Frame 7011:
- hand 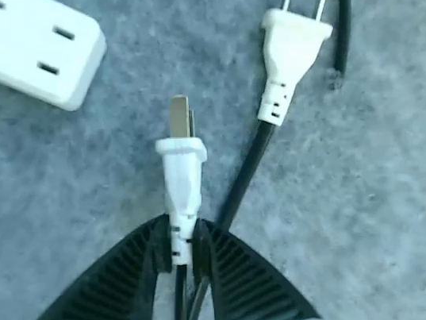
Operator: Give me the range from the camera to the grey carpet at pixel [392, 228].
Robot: 14.7 cm.
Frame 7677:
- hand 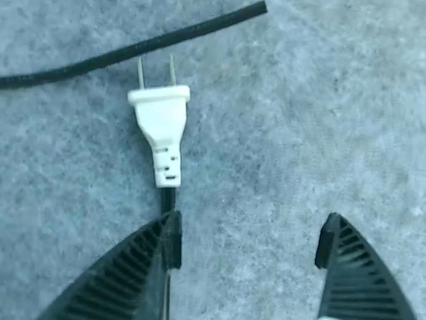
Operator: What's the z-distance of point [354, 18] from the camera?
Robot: 16.0 cm.
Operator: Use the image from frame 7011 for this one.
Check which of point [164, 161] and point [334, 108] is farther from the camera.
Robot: Point [334, 108].
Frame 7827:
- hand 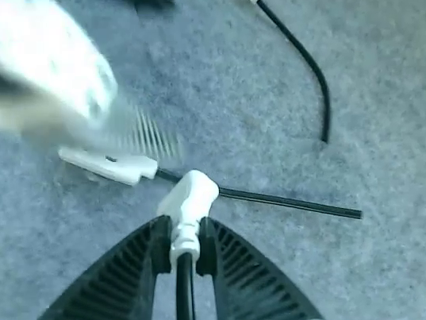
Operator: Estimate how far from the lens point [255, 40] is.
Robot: 25.8 cm.
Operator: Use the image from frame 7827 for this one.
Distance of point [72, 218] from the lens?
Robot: 21.5 cm.
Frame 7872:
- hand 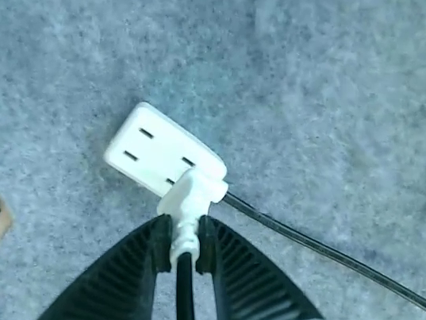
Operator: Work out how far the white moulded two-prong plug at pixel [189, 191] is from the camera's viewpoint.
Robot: 13.5 cm.
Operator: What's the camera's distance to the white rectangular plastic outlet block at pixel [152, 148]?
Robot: 16.1 cm.
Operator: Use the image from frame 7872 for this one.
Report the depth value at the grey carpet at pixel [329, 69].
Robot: 16.9 cm.
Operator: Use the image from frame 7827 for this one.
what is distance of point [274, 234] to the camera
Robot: 23.1 cm.
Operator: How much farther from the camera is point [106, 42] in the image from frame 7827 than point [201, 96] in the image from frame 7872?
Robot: 7.3 cm.
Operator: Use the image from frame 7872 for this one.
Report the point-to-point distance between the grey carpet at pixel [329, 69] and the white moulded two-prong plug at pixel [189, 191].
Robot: 9.0 cm.
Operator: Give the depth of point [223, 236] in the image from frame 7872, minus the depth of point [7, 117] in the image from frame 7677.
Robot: -3.0 cm.
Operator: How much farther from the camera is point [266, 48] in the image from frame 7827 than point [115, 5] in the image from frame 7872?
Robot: 10.1 cm.
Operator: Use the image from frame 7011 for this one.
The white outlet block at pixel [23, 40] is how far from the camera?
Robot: 10.8 cm.
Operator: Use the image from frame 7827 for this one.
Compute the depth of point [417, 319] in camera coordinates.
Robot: 23.4 cm.
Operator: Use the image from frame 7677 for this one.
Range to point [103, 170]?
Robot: 14.6 cm.
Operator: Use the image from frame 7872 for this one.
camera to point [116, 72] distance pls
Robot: 16.4 cm.
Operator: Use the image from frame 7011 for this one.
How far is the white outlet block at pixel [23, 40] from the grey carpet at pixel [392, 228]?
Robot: 15.0 cm.
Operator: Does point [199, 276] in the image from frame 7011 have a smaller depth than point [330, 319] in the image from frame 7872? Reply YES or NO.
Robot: YES.
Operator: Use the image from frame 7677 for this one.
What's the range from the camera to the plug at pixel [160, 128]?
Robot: 14.0 cm.
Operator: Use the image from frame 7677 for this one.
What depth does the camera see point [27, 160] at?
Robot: 14.4 cm.
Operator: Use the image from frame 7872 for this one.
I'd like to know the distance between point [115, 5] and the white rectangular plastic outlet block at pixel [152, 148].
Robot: 6.5 cm.
